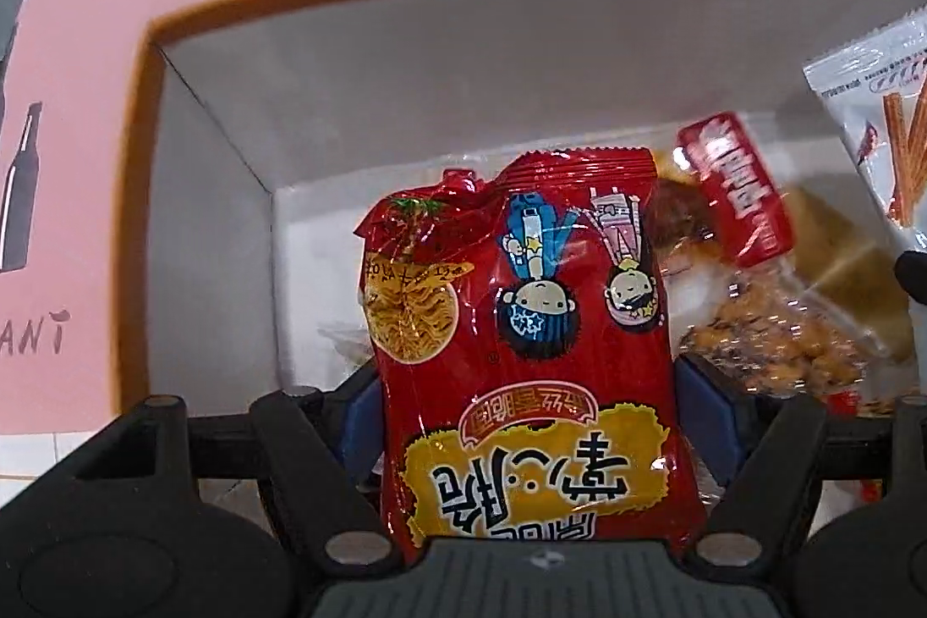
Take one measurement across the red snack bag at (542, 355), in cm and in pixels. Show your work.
Real size ≈ 6.3 cm
Endpoints: (380, 373), (667, 343)
Size in pixels = √((667 − 380)² + (373 − 343)²) = 289 px
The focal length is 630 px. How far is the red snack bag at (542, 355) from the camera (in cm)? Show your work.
Distance from the camera = focal length × real size ÷ size in pixels = 630 × 6.3 ÷ 289 = 13.7 cm
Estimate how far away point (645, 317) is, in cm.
13.8
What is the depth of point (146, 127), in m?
0.143
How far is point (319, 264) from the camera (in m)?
0.237
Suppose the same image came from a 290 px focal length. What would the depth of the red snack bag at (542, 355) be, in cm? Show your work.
Distance from the camera = focal length × real size ÷ size in pixels = 290 × 6.3 ÷ 289 = 6.3 cm
